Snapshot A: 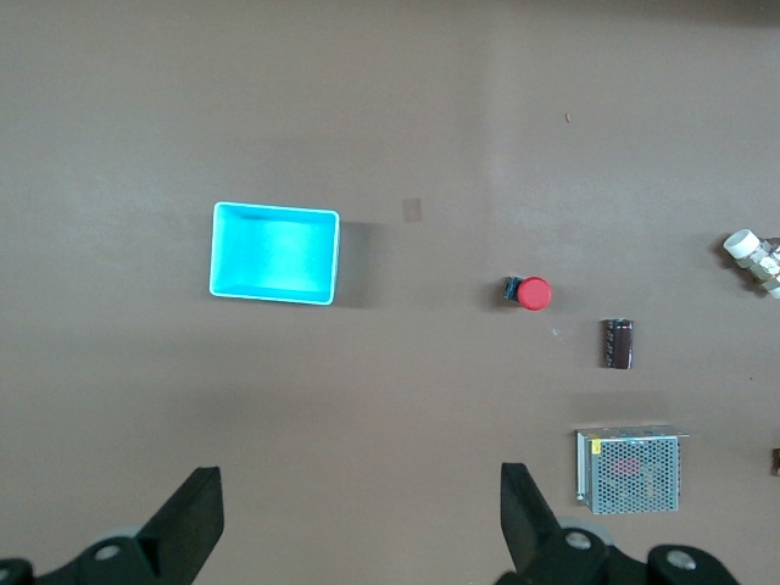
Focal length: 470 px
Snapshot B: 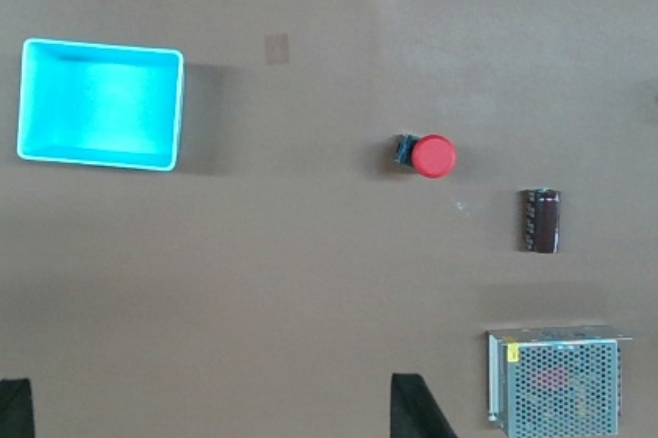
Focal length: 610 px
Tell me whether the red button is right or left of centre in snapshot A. Right
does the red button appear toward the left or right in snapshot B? Right
